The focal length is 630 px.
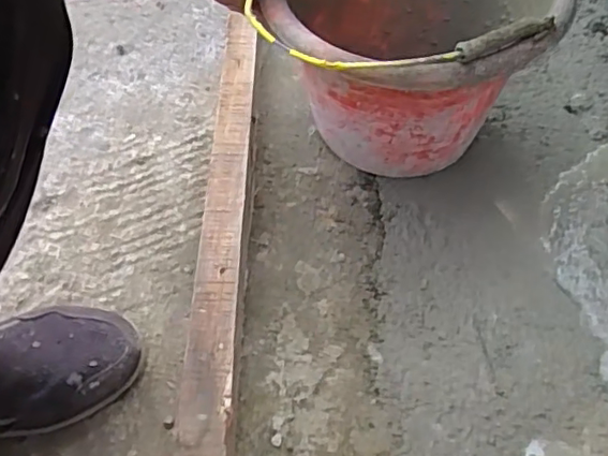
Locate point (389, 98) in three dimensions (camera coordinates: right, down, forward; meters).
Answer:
(0.075, -0.114, 0.540)

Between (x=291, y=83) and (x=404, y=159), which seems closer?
(x=404, y=159)

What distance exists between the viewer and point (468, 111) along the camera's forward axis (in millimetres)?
582

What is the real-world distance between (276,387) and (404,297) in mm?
144

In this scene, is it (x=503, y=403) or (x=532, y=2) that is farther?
(x=532, y=2)

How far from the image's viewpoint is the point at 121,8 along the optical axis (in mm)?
888

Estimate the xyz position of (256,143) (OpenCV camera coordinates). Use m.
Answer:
(-0.054, -0.098, 0.710)

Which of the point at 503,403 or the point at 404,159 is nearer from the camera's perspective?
the point at 503,403

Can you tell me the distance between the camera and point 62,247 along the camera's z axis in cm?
65.2

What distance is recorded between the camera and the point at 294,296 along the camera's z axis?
1.965 ft

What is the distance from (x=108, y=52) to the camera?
0.833 m

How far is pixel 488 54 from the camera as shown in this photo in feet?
1.631

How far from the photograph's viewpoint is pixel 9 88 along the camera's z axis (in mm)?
280

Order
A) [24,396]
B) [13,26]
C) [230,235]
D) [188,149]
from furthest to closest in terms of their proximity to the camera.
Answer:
[188,149] → [230,235] → [24,396] → [13,26]

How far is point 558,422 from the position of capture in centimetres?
52.1

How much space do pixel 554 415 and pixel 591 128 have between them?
1.142 ft

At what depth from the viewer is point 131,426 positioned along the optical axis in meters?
0.540

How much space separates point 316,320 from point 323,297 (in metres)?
0.023

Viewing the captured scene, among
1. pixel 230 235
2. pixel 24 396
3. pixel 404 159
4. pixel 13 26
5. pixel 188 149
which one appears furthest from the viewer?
pixel 188 149

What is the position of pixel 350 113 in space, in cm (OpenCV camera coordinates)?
(4.4, -11.0, 58.7)

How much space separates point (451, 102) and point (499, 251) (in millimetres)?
158

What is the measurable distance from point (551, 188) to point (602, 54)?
0.275m
